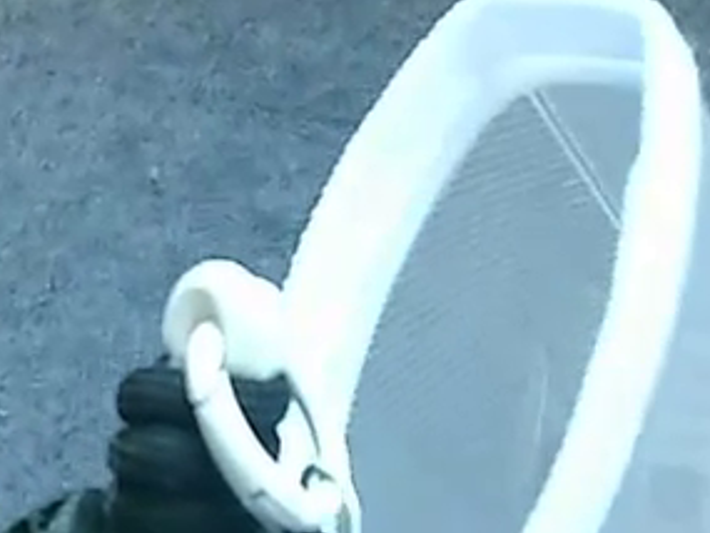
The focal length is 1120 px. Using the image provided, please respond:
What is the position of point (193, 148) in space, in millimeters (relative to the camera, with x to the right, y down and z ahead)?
(-59, -43, 409)

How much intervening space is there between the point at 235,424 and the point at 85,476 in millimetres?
293

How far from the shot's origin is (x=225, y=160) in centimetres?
40.2

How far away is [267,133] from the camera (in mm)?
398

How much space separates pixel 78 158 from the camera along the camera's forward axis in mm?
432

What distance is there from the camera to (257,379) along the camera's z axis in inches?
4.98

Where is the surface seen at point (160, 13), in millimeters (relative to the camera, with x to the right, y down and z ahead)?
(-75, -97, 432)

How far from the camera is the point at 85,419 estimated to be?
0.400 metres

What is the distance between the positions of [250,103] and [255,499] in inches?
11.68

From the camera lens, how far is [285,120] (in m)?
0.396

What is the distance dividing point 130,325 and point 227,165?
6.8 centimetres

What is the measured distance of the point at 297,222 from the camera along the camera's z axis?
1.258 feet

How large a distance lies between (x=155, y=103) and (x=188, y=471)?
0.319 metres

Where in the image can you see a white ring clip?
[198,317]

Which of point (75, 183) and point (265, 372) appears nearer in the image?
point (265, 372)

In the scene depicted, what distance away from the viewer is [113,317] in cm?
40.6

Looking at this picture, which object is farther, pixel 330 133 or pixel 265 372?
pixel 330 133
